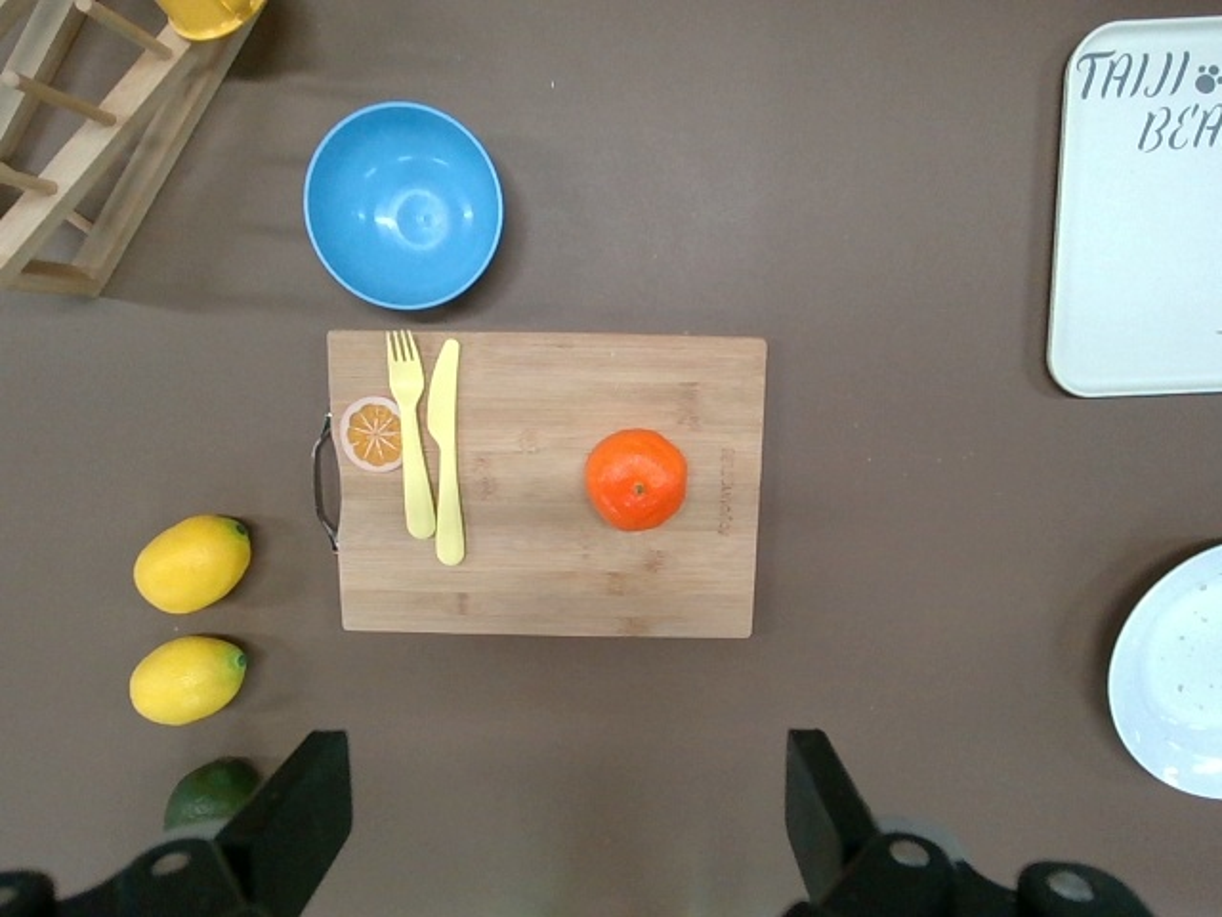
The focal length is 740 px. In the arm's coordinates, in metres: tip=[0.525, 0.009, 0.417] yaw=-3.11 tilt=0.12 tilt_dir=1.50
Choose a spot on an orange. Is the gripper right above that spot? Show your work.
Orange: at (634, 469)
Where the gripper would land: (608, 445)
Offset right in the picture ≈ 0.019 m
Offset up in the picture ≈ -0.014 m
Picture right, in the arm's axes = (cos(yaw), sin(yaw)) = (cos(-3.11), sin(-3.11)) = (-1.000, -0.032)
Picture up, in the arm's axes = (-sin(yaw), cos(yaw)) = (0.032, -1.000)
Move = offset right × picture right + offset up × picture up = 0.019 × (-1.000, -0.032) + (-0.014) × (0.032, -1.000) = (-0.019, 0.013) m
New position = tip + move = (0.525, 0.009) + (-0.019, 0.013) = (0.506, 0.022) m
Distance to move = √((-0.019)² + 0.013²) = 0.023 m
Lined up (within 0.02 m)? 0.023 ≥ 0.02, so no
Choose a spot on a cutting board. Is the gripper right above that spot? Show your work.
Cutting board: at (545, 568)
Where the gripper would land: (608, 445)
Offset right in the picture ≈ -0.053 m
Offset up in the picture ≈ -0.104 m
Picture right, in the arm's axes = (cos(yaw), sin(yaw)) = (cos(-3.11), sin(-3.11)) = (-1.000, -0.032)
Picture up, in the arm's axes = (-sin(yaw), cos(yaw)) = (0.032, -1.000)
Move = offset right × picture right + offset up × picture up = -0.053 × (-1.000, -0.032) + (-0.104) × (0.032, -1.000) = (0.050, 0.106) m
New position = tip + move = (0.525, 0.009) + (0.050, 0.106) = (0.575, 0.115) m
Distance to move = √(0.050² + 0.106²) = 0.117 m
Lined up (within 0.02 m)? 0.117 ≥ 0.02, so no
